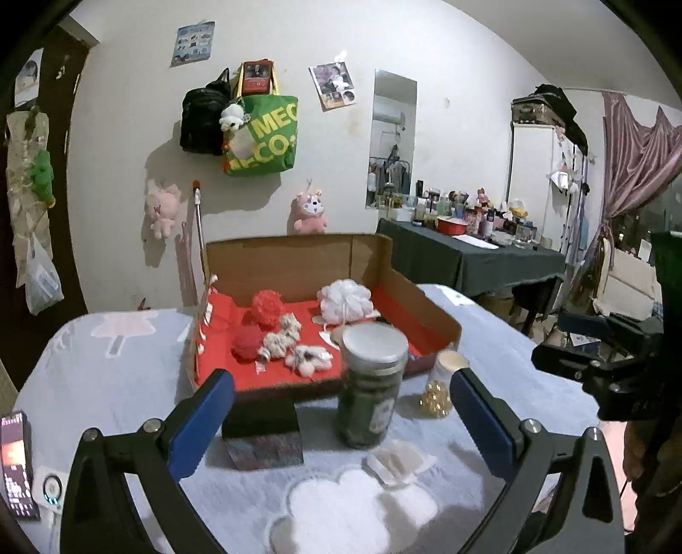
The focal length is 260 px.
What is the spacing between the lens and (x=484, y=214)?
134.4 centimetres

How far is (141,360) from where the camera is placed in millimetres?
312

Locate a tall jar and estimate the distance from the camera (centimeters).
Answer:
(371, 383), 20.3 centimeters

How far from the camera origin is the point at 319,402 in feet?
0.978

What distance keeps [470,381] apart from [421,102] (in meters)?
1.720

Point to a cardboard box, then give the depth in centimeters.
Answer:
(298,260), 49.4 centimeters

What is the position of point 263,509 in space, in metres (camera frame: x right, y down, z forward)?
(-0.070, 0.192, 0.168)

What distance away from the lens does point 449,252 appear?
0.972 meters

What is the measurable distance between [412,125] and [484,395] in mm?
1642

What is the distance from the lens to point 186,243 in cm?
111.8

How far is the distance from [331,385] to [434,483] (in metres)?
0.163

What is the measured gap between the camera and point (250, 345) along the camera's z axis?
0.345 metres

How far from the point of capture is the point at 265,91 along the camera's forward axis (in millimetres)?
877

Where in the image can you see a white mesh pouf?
[345,300]

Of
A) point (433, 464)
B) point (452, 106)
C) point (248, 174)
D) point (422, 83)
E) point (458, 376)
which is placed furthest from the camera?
point (452, 106)

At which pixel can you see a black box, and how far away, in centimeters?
(260,431), 18.8 centimeters

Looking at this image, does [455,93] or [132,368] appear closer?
[132,368]

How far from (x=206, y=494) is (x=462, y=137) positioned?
2.024 metres

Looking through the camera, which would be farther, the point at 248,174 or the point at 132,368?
the point at 248,174

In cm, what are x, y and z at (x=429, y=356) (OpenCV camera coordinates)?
(11.7, 8.1, 33.0)

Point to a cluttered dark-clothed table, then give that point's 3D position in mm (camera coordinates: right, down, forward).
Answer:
(469,255), at (495, -155, 924)

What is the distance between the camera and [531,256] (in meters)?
1.126

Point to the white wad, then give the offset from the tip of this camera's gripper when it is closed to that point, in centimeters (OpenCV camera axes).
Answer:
(398, 462), offset (5.6, 12.8, 8.2)
